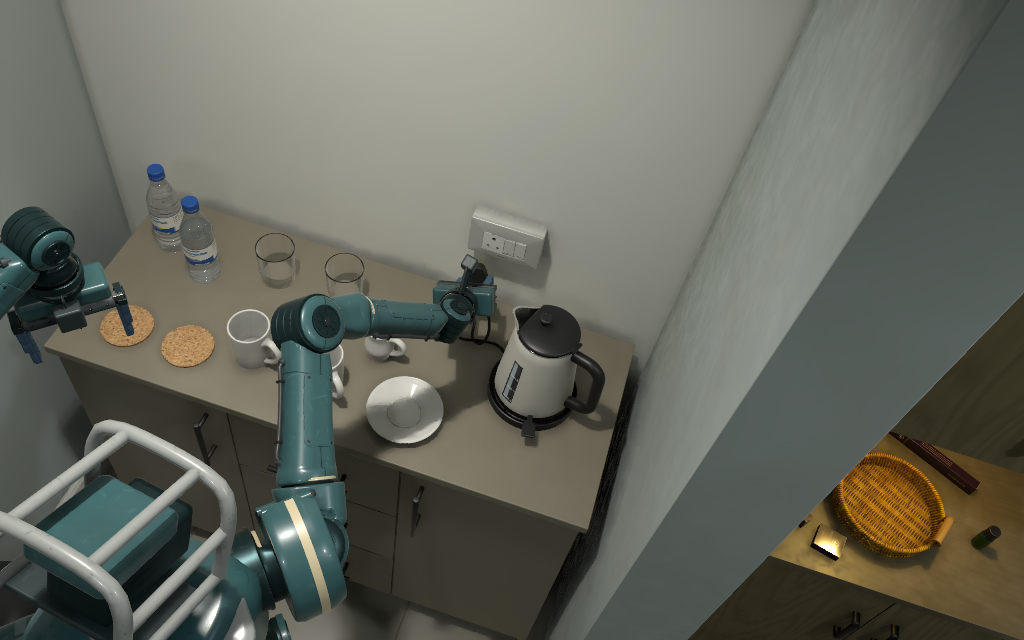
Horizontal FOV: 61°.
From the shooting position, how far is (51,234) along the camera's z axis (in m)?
1.020

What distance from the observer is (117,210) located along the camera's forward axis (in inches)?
80.57

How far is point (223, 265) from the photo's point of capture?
185.2 cm

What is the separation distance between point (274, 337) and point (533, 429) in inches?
23.39

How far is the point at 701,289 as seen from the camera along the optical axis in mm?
1429

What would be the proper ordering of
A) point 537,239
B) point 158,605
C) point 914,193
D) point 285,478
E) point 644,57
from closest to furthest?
point 914,193
point 158,605
point 285,478
point 644,57
point 537,239

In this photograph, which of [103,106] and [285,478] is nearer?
[285,478]

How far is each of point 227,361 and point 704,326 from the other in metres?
0.952

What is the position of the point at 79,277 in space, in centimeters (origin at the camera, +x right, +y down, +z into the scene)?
(-54.3, -5.3, 109.3)

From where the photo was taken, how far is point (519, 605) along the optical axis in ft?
6.617

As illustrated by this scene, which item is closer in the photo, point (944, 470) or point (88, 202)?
point (944, 470)

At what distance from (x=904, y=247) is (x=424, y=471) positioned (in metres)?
1.117

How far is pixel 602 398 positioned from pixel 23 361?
124.2 centimetres

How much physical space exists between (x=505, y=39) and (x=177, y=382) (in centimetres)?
89.1

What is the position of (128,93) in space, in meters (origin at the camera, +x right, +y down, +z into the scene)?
(-0.778, -0.460, 1.766)

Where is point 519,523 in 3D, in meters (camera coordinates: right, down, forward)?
(0.015, 0.396, 1.694)

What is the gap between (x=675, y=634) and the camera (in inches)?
53.77

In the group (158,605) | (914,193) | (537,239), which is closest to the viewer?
(914,193)

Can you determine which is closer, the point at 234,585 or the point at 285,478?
the point at 234,585

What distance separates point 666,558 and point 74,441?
1651 mm

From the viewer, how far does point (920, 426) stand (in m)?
1.219

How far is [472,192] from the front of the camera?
1699mm

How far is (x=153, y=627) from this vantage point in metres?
0.927
